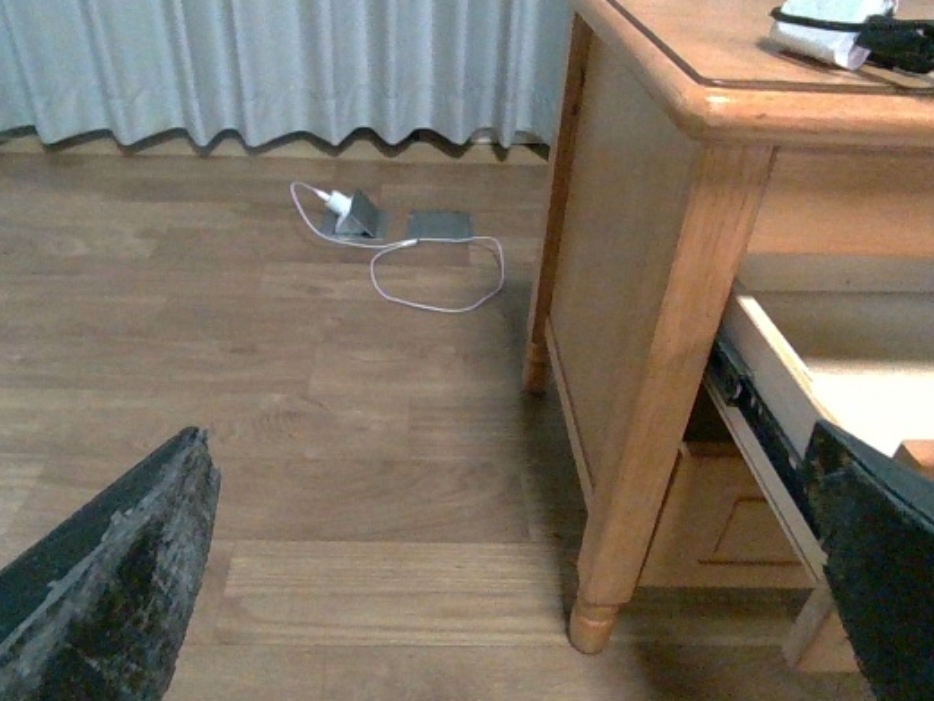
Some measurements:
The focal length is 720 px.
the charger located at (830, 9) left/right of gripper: Right.
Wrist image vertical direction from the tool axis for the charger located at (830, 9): Up.
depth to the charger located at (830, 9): 0.35 m.
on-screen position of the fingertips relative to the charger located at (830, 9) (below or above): Below.
